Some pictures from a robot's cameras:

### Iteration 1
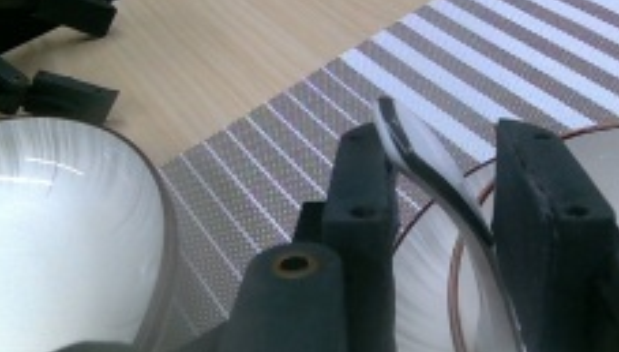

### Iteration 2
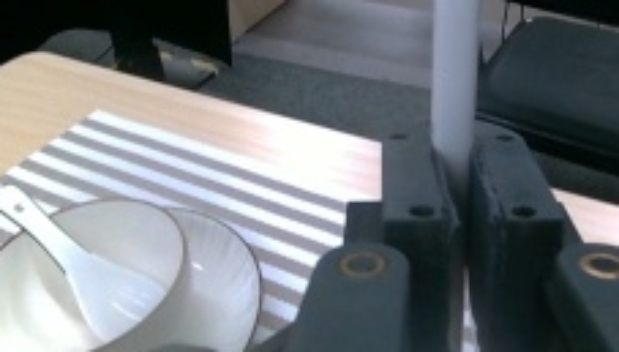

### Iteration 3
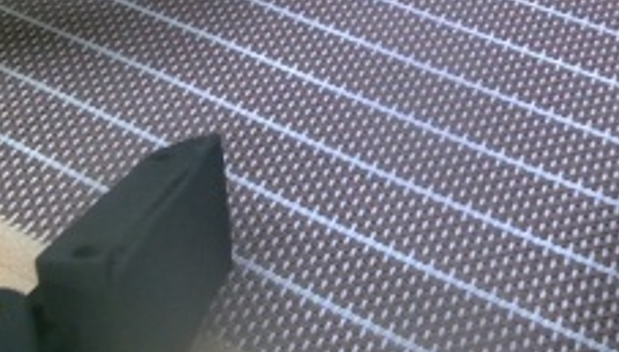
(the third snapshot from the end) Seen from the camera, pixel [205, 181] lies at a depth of 0.295 m.
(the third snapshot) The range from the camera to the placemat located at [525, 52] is 0.118 m.
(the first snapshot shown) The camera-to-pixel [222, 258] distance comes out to 0.265 m.
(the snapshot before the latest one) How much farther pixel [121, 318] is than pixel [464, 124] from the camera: 0.281 m.
